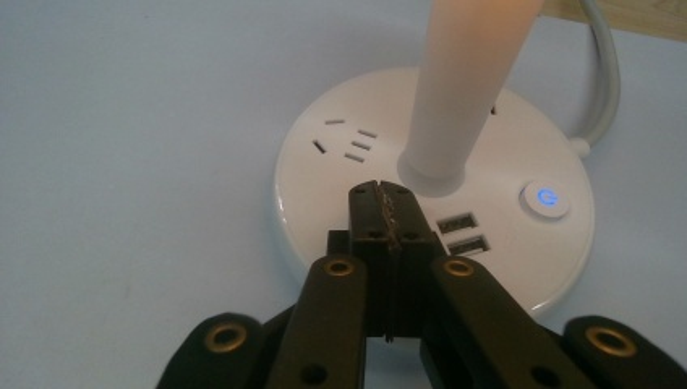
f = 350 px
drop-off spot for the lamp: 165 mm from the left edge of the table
distance camera the blue-lit power button @ column 545, row 198
[m]
=> 0.120 m
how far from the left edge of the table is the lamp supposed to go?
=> 165 mm
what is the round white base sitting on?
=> it's sitting on a pale blue-grey surface.
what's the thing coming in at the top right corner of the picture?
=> it's a thick grey cable.
How far do you reckon the spot at pixel column 460, row 127 is from the blue-lit power button @ column 545, row 198 in m?
=> 0.048 m
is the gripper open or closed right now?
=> the gripper is closed.
